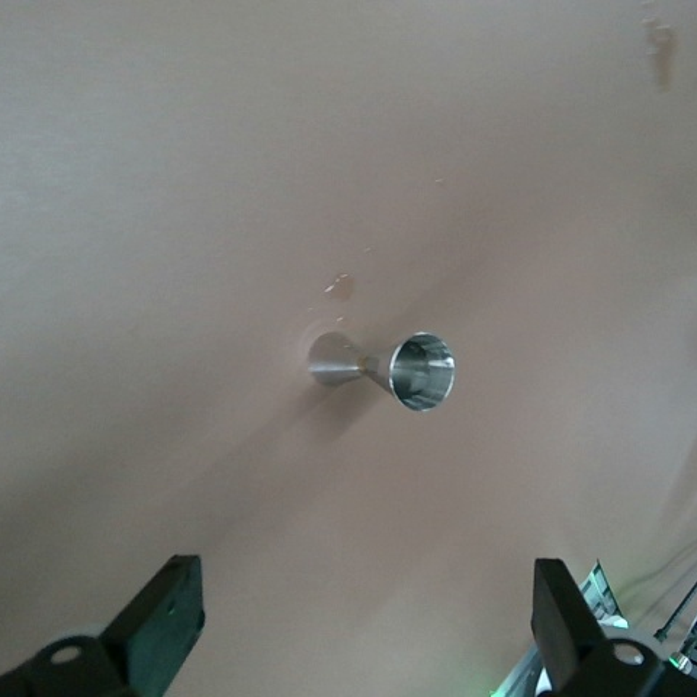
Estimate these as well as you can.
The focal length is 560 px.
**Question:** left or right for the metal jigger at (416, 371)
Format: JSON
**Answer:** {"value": "right"}

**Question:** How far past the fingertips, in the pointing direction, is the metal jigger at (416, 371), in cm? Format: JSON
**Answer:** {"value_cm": 21.7}

